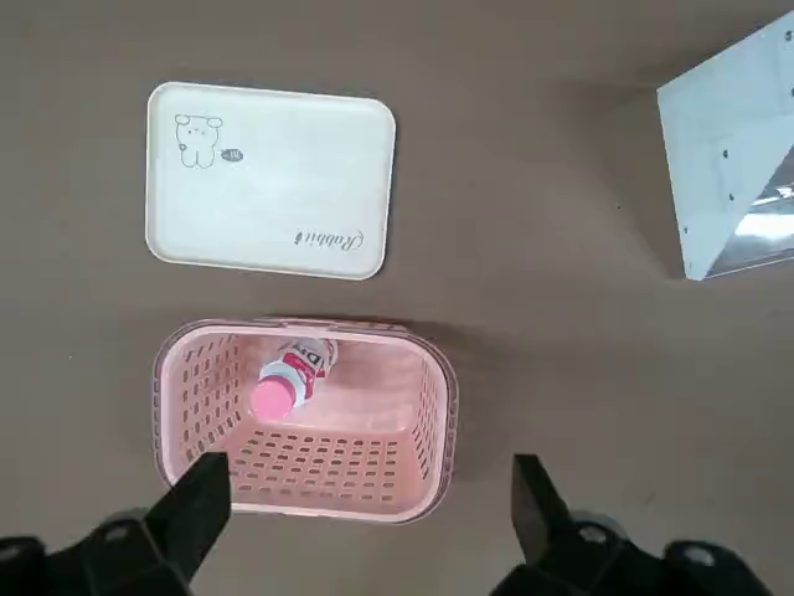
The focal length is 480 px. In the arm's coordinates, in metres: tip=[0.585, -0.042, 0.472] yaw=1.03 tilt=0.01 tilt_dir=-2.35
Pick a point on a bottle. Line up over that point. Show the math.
Bottle: pixel (304, 360)
Spot straight below the gripper: (403, 298)
Gap right in the image ≈ -0.100 m
Gap up in the image ≈ -0.049 m
Image right, in the arm's axes = (cos(yaw), sin(yaw)) = (cos(1.03), sin(1.03)) = (0.515, 0.857)
Image up, in the arm's axes = (-sin(yaw), cos(yaw)) = (-0.857, 0.515)
Move = gap right × image right + gap up × image up = -0.100 × (0.515, 0.857) + (-0.049) × (-0.857, 0.515) = (-0.010, -0.111) m
New position = tip + move = (0.585, -0.042) + (-0.010, -0.111) = (0.575, -0.153) m
Length of the move = √((-0.010)² + (-0.111)²) = 0.111 m
Lined up before moving (within 0.02 m)? 0.111 ≥ 0.02, so no
